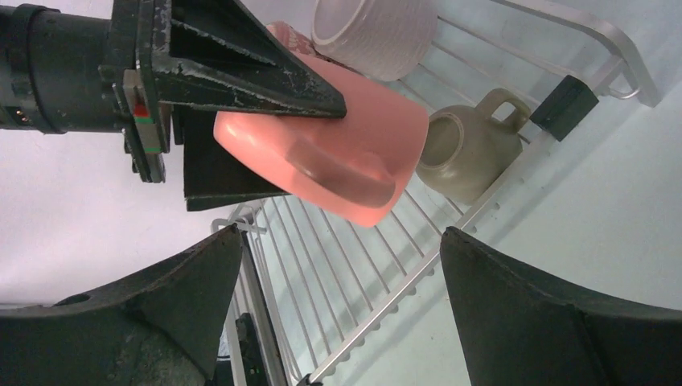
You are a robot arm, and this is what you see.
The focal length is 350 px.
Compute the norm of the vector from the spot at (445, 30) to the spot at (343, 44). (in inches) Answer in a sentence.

The spot at (445, 30) and the spot at (343, 44) are 5.9 in apart.

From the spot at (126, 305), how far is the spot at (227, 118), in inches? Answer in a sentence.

The distance of the spot at (126, 305) from the spot at (227, 118) is about 4.4 in.

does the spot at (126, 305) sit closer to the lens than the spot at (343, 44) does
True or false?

True.

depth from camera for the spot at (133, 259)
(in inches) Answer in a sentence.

The spot at (133, 259) has a depth from the camera of 26.5 in.

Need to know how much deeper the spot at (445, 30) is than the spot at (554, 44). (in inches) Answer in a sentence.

The offset in depth of the spot at (445, 30) relative to the spot at (554, 44) is 3.8 in.

